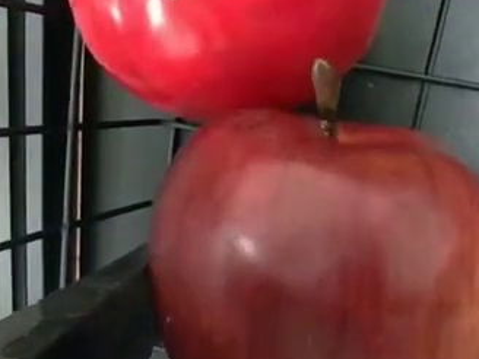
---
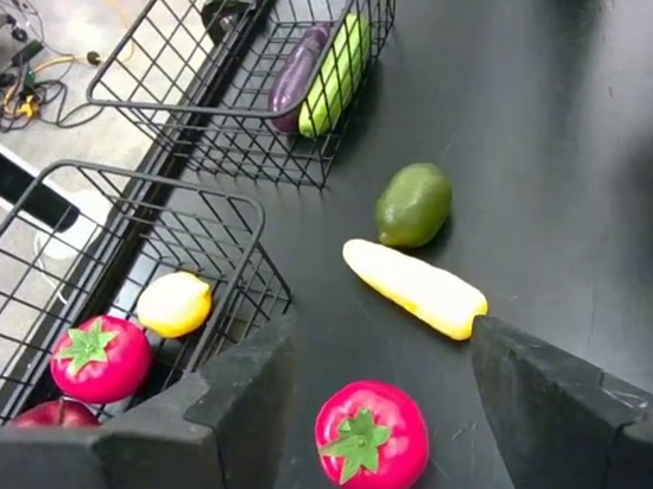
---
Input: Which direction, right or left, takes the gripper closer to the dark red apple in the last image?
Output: left
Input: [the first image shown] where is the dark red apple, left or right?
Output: right
